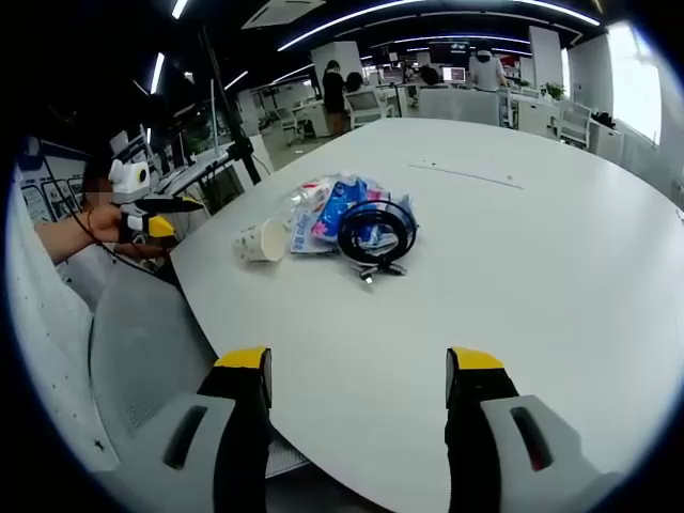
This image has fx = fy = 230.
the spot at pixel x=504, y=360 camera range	0.17 m
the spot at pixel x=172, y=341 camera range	0.26 m
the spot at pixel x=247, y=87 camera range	3.90 m
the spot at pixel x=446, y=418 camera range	0.15 m
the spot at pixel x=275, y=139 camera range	4.33 m
